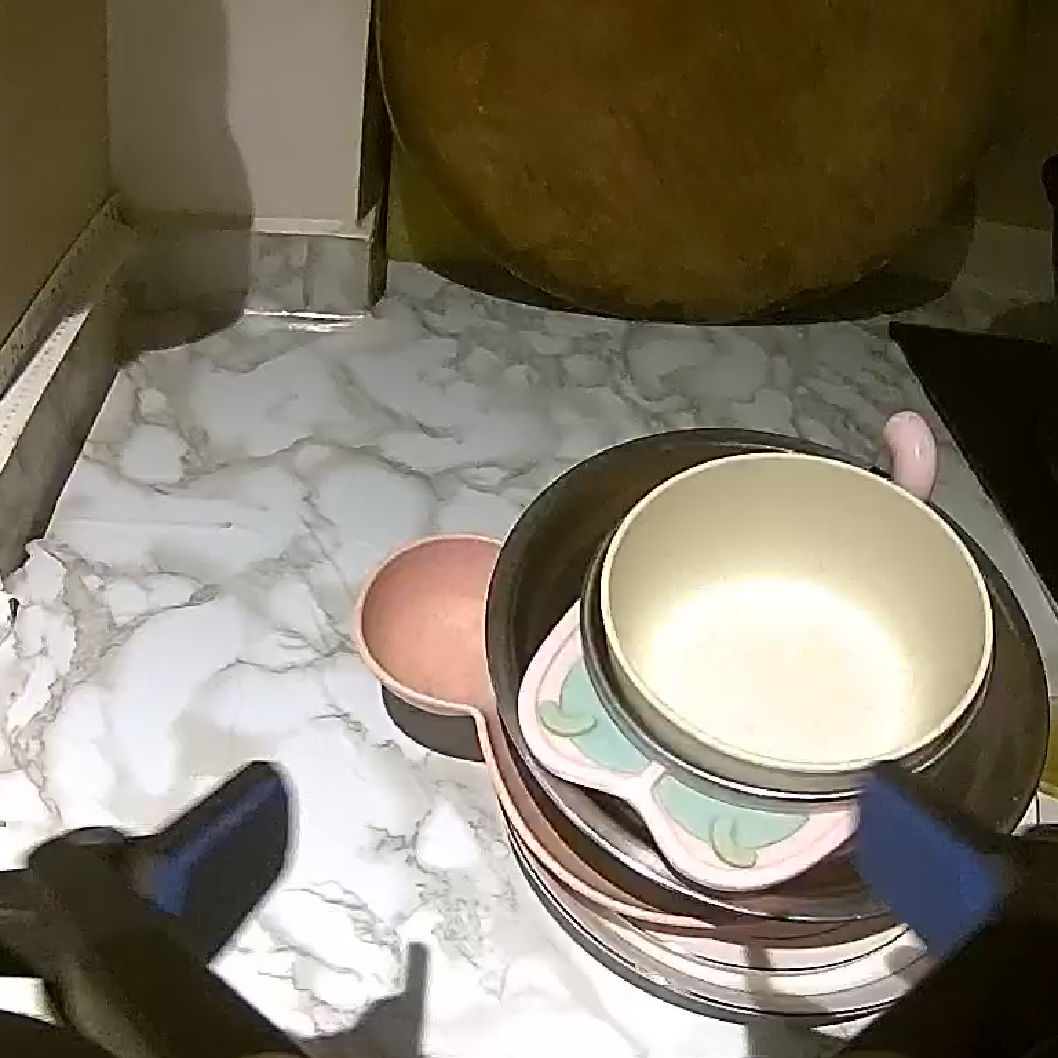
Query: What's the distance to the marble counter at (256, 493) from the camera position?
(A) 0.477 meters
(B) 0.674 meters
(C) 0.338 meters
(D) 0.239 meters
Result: A
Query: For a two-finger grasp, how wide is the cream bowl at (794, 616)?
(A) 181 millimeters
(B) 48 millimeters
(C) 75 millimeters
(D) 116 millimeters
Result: D
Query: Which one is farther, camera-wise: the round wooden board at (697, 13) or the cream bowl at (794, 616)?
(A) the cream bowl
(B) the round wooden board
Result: B
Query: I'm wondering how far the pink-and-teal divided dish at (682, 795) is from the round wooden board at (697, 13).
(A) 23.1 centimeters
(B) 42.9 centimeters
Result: B
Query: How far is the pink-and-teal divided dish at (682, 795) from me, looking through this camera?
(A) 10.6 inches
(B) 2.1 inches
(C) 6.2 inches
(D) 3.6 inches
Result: A
